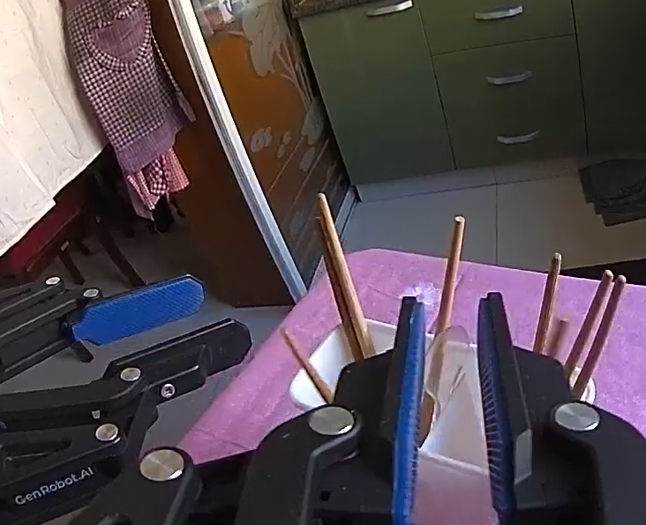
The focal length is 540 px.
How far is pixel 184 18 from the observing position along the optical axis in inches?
44.44

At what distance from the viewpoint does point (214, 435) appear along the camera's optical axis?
47.7 centimetres

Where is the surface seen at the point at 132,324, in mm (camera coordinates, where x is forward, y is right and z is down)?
(221, -81, 27)

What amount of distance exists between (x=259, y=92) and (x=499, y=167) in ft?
3.018

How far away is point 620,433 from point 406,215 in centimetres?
186.8

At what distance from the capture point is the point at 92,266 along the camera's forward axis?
2395 mm

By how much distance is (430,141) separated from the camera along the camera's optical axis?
1.822 metres

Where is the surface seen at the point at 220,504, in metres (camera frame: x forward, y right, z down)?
(0.073, -0.016, 0.035)

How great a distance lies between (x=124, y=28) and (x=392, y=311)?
3.354 ft

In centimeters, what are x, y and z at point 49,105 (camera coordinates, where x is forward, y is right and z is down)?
(115.2, -67.4, -34.0)

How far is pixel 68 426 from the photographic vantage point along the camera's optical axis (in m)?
0.149

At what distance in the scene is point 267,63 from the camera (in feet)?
4.981

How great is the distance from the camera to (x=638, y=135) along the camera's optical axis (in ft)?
5.163

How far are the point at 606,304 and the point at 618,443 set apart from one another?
0.525ft

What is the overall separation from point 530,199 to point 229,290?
41.55 inches

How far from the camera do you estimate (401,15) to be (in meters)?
1.535

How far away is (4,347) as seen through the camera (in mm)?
189

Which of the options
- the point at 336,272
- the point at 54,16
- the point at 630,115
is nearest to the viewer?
the point at 336,272

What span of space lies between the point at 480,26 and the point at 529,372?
163.4cm

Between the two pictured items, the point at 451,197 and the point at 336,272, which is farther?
the point at 451,197

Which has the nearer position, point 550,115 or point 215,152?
point 215,152

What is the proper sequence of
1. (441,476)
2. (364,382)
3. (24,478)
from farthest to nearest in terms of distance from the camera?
(441,476)
(24,478)
(364,382)

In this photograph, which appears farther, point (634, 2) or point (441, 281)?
point (634, 2)
